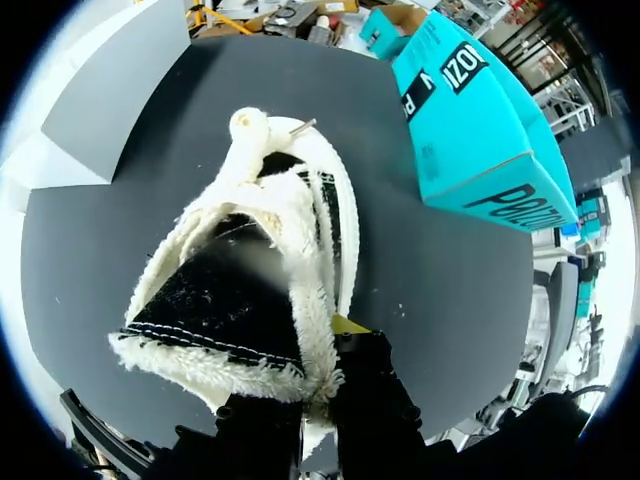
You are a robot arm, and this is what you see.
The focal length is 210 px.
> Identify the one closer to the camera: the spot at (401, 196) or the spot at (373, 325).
the spot at (373, 325)
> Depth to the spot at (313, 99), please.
approx. 22.9 cm
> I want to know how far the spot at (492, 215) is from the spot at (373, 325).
approx. 23.9 cm
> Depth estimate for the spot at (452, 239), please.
approx. 24.7 cm
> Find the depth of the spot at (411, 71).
approx. 22.8 cm
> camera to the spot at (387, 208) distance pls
approx. 22.7 cm
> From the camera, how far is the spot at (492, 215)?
approx. 24.0 cm
